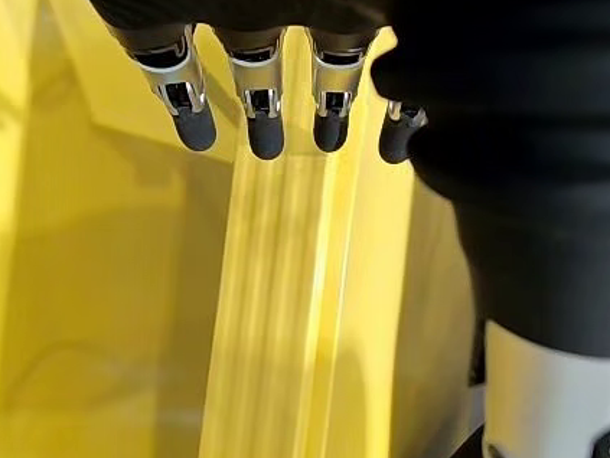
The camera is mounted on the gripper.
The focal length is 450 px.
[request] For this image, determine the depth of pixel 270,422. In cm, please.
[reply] 16
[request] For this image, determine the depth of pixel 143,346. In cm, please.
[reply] 49
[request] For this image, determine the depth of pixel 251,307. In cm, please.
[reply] 17
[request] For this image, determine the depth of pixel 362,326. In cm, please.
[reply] 18
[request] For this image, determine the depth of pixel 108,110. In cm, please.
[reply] 48
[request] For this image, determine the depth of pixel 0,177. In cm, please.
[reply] 40
